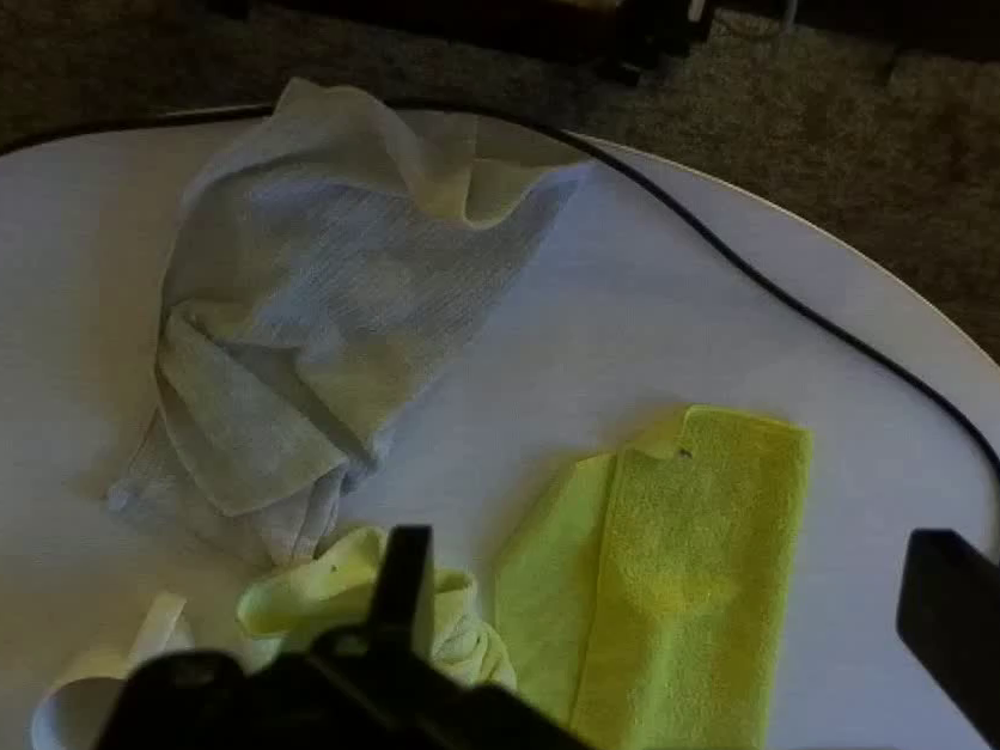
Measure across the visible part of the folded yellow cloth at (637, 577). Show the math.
Physical size ≈ 21.0 cm
Edges: (500, 555), (784, 602)
Size in pixels = √((784 - 500)² + (602 - 555)²) = 288 px
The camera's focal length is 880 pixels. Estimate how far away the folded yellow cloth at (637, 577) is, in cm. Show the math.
Distance = focal length · physical size / size in pixels = 880 · 21.0 / 288 = 64.2 cm
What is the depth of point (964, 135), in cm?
126.9
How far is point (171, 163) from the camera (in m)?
0.519
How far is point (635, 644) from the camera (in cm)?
62.8
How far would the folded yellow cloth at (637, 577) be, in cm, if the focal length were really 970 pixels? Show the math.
Distance = focal length · physical size / size in pixels = 970 · 21.0 / 288 = 70.7 cm
